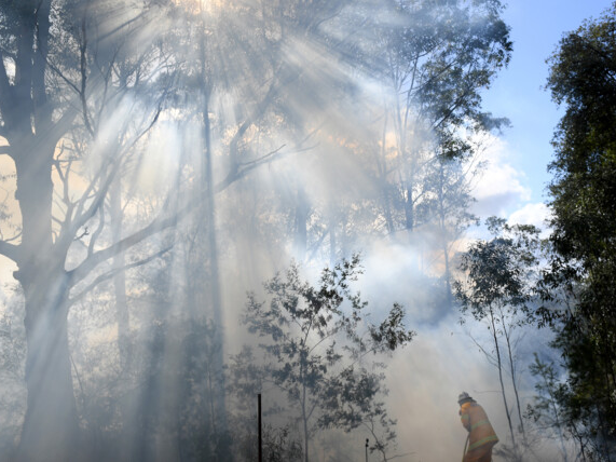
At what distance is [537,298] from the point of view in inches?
452

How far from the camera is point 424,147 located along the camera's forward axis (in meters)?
19.0

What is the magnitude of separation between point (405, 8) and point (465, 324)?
1148 cm

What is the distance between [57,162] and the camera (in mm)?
11154

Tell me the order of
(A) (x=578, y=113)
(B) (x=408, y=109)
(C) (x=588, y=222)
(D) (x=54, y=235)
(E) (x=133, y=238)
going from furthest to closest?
(B) (x=408, y=109) > (D) (x=54, y=235) > (E) (x=133, y=238) > (A) (x=578, y=113) > (C) (x=588, y=222)

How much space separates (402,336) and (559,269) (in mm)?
3551

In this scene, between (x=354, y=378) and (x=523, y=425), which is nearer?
(x=354, y=378)

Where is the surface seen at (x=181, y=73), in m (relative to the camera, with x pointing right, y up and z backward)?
(-3.29, 4.12, -12.85)

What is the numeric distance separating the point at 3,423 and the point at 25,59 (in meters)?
10.5

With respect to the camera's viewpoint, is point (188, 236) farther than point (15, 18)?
Yes

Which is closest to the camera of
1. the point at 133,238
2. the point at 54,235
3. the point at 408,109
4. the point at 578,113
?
the point at 578,113

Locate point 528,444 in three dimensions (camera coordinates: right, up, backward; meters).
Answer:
(5.35, -5.18, -11.23)

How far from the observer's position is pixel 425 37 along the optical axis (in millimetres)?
16305

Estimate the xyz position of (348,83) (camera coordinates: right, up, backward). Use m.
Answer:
(1.32, 4.70, -15.18)

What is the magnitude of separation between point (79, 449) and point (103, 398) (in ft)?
13.9

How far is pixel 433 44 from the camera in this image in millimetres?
16362

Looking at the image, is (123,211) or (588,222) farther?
(123,211)

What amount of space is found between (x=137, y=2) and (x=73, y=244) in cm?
1143

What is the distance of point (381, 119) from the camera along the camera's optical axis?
61.3ft

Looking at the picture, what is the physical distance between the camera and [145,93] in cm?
1280

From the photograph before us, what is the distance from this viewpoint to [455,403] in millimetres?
15031

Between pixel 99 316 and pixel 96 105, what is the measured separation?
8.36 metres

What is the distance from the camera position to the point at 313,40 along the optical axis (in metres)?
13.5
